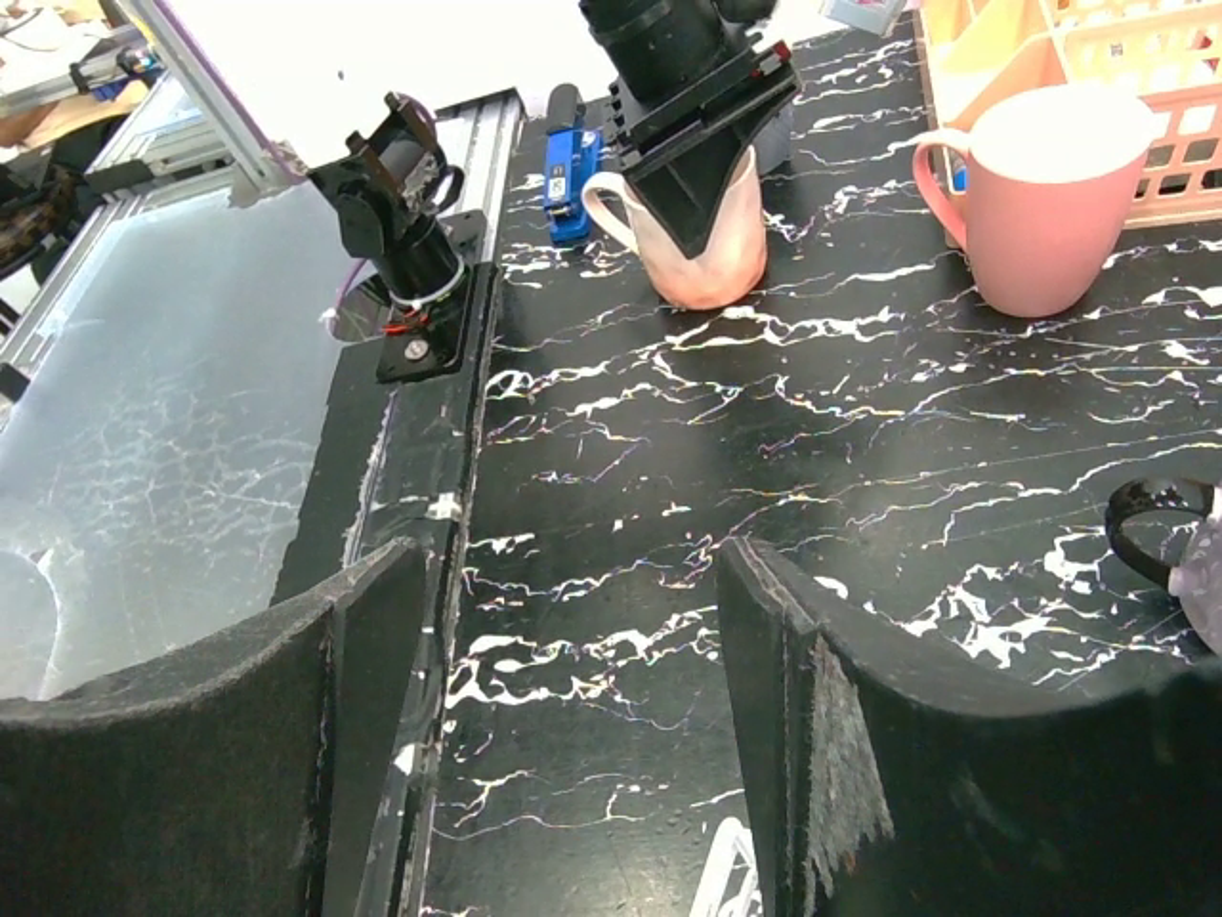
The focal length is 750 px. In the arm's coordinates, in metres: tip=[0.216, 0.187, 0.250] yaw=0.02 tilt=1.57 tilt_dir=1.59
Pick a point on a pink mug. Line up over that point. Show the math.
Pink mug: pixel (1054, 157)
Where the gripper would land: (728, 833)
Offset right in the picture ≈ 0.210 m
Offset up in the picture ≈ 0.266 m
Picture right, in the arm's axes = (cos(yaw), sin(yaw)) = (cos(0.02), sin(0.02)) = (1.000, 0.020)
Picture up, in the arm's axes = (-sin(yaw), cos(yaw)) = (-0.020, 1.000)
Move = offset right · picture right + offset up · picture up = 0.210 · (1.000, 0.020) + 0.266 · (-0.020, 1.000) = (0.205, 0.270) m
New position = tip + move = (0.216, 0.187) + (0.205, 0.270) = (0.421, 0.457) m
Distance to move = √(0.205² + 0.270²) = 0.339 m
Lined up before moving (within 0.02 m)? 0.339 ≥ 0.02, so no
